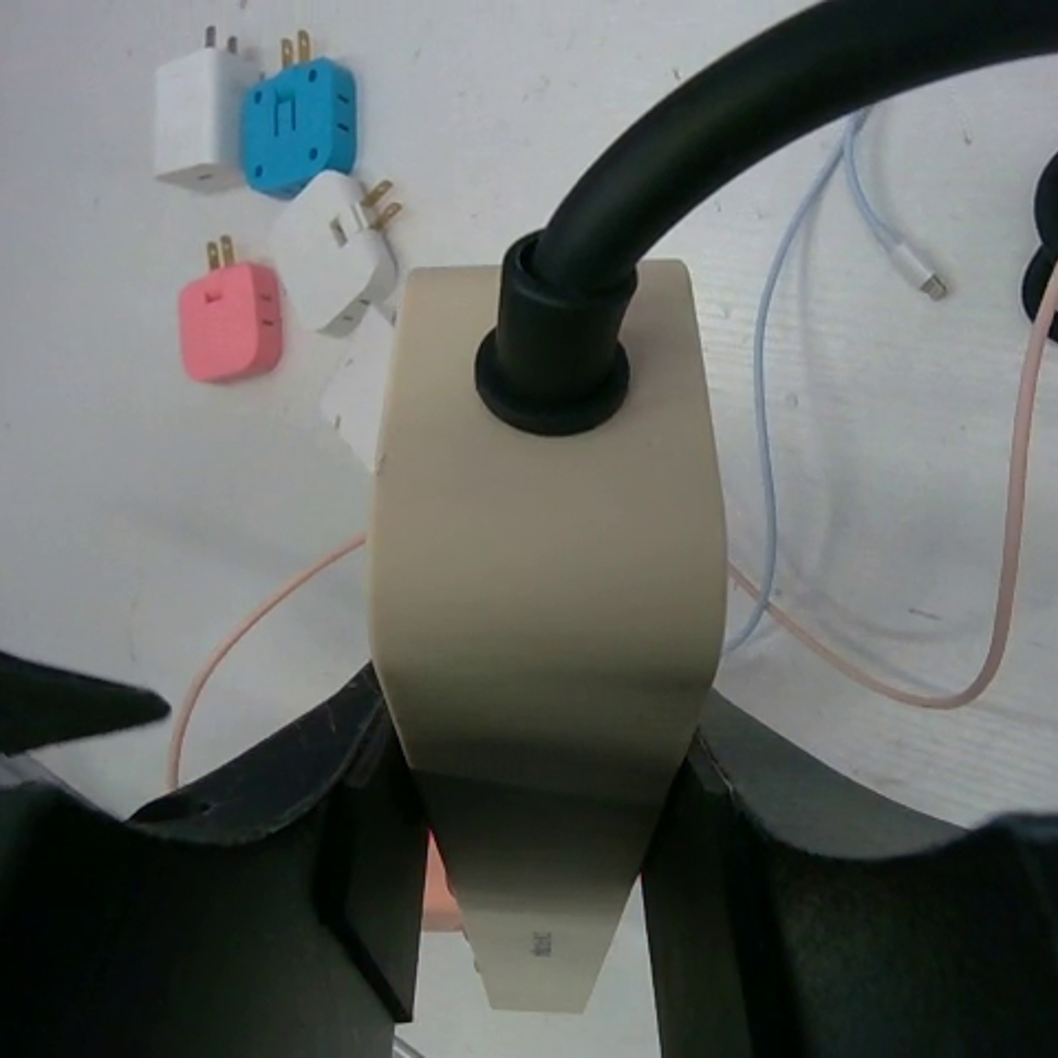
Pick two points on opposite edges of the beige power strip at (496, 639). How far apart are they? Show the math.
Real size ≈ 3.1 cm
Edges: (373, 642), (721, 634)
Apparent size = sqrt((721 - 373)^2 + (642 - 634)^2) = 348 px
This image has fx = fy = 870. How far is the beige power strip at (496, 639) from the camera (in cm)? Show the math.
Depth = focal length * real size / apparent size = 870 * 3.1 / 348 = 7.8 cm
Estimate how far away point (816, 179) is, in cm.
28.8
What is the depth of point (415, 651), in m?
0.078
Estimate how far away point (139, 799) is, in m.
0.544
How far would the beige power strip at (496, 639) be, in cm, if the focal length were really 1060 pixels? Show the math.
Depth = focal length * real size / apparent size = 1060 * 3.1 / 348 = 9.4 cm
